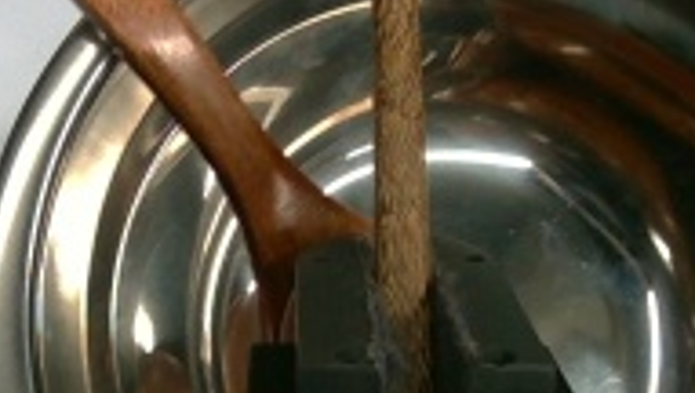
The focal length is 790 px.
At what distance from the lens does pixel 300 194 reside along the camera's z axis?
0.301 ft

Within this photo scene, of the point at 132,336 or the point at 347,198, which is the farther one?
the point at 347,198

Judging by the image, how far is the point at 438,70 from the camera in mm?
146

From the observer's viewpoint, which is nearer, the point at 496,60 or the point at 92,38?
the point at 92,38

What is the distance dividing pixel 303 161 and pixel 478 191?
0.034 meters

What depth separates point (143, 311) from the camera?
12.0 cm

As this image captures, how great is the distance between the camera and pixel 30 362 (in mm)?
91

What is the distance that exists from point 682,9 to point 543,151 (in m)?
0.035

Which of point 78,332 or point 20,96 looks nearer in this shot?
point 78,332

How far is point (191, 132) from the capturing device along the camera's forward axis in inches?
4.11

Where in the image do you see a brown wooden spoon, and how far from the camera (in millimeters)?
[132, 30], 100 millimeters

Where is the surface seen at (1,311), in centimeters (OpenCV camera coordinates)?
(-4.1, 1.4, 9.2)

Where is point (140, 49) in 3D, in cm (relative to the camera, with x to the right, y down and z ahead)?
(-2.6, -1.9, 10.1)

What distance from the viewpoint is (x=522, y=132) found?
0.152m

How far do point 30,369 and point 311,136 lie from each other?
0.225ft

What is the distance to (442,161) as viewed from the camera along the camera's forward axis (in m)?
0.153

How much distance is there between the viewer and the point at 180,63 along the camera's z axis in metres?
0.102

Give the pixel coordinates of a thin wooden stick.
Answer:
[394,140]

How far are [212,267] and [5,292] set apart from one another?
4.7 centimetres
